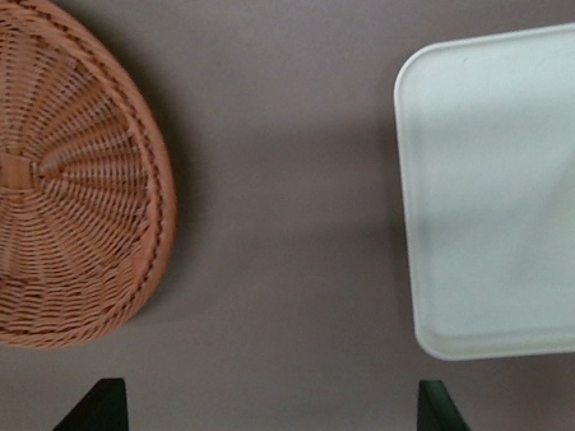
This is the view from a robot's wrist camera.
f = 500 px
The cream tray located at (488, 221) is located 28.5 cm from the end effector's fingertips.
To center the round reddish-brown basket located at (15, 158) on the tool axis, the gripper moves 23.1 cm left and 6.7 cm up.
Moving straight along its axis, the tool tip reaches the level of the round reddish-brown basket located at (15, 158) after 25.6 cm.
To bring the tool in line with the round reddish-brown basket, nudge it left.
